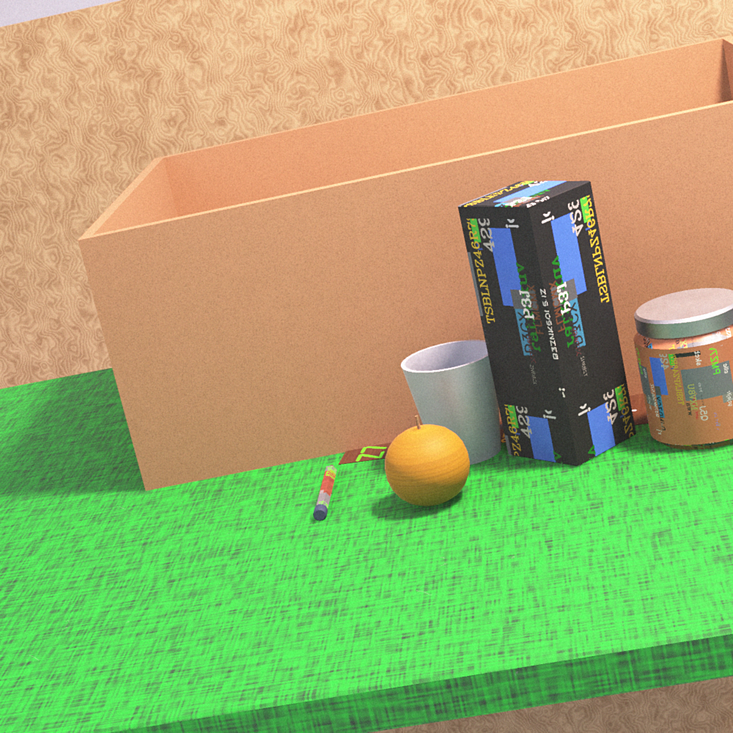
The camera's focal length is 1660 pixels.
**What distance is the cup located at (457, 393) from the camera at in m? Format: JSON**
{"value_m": 1.26}

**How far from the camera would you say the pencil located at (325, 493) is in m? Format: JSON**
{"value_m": 1.27}

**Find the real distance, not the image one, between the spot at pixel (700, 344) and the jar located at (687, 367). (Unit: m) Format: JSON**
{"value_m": 0.02}

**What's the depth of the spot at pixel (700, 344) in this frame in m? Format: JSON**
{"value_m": 1.18}

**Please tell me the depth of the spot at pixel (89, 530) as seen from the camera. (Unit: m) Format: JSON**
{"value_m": 1.33}

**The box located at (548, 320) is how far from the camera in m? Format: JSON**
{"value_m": 1.20}

